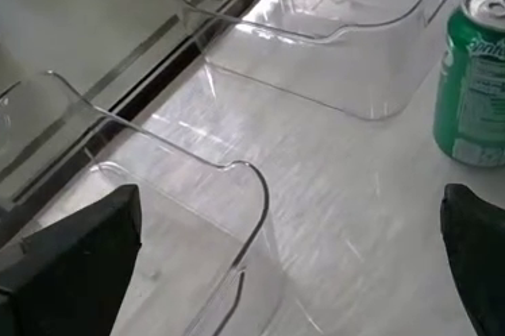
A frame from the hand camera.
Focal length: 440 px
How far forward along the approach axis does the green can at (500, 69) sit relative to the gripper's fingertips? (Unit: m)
~0.141 m
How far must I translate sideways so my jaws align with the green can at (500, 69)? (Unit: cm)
Right by 12.5 cm
